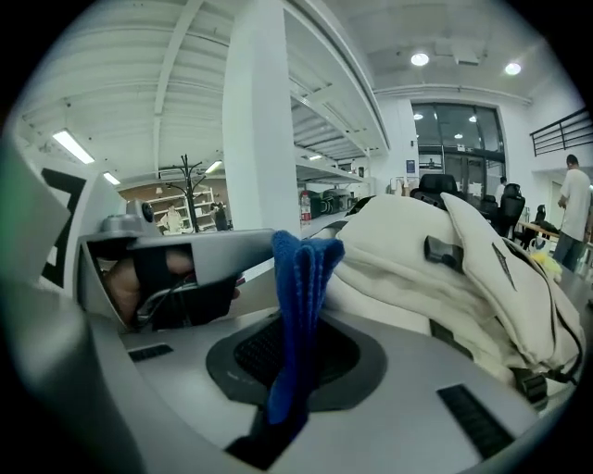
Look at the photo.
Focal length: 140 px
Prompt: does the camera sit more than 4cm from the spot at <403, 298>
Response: Yes.

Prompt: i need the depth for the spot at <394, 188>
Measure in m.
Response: 4.170m or so.

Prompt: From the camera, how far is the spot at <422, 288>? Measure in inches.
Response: Roughly 3.4in.

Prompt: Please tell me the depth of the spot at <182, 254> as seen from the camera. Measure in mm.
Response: 68mm or so.

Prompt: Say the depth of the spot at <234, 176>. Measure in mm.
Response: Maybe 510mm.

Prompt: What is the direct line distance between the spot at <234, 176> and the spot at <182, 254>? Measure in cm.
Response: Approximately 55.0cm.

